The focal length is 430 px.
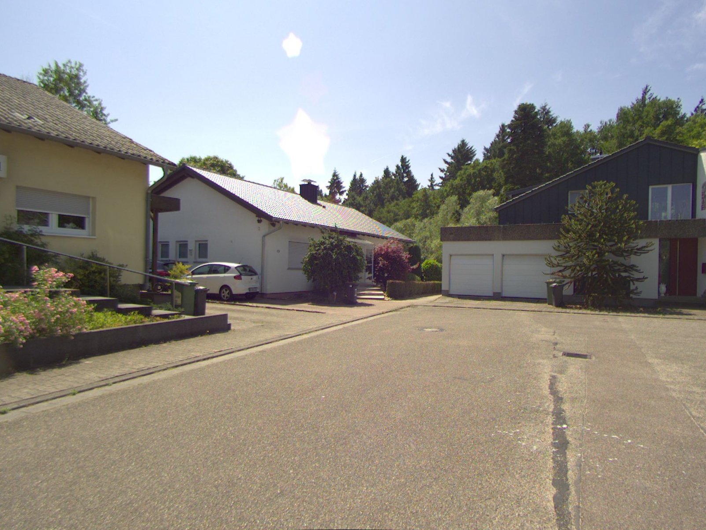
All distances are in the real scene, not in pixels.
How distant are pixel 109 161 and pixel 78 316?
5496 mm

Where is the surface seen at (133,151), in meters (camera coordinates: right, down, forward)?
(-5.52, -2.74, 10.89)

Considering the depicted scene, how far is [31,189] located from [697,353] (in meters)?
14.0

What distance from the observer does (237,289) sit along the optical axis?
18049 mm

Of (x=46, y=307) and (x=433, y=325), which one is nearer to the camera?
(x=46, y=307)

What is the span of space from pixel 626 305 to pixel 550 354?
485 inches

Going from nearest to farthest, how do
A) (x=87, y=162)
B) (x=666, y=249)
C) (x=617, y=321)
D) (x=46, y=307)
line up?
(x=46, y=307) < (x=87, y=162) < (x=617, y=321) < (x=666, y=249)

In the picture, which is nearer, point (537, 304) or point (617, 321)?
point (617, 321)

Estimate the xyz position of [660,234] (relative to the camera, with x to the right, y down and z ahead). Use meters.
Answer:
(13.77, -1.31, 19.61)

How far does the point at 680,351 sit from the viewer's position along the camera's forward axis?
8.38 metres

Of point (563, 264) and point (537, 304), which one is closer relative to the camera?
point (537, 304)

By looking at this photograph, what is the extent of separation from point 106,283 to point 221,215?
11.6m

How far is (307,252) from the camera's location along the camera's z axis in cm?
1878

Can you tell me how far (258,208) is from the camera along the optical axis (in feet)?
63.9

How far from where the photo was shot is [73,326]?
690 cm

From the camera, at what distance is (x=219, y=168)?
71767 millimetres

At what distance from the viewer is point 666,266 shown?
19.5m

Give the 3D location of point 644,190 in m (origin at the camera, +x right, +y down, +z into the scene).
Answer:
(16.54, -4.04, 24.85)

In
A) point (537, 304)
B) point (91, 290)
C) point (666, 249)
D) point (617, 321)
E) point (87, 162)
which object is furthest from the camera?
point (666, 249)

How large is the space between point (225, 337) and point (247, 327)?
4.97 feet

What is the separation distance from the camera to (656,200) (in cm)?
2037

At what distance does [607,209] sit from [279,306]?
45.9ft

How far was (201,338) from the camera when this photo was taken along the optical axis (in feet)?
27.7
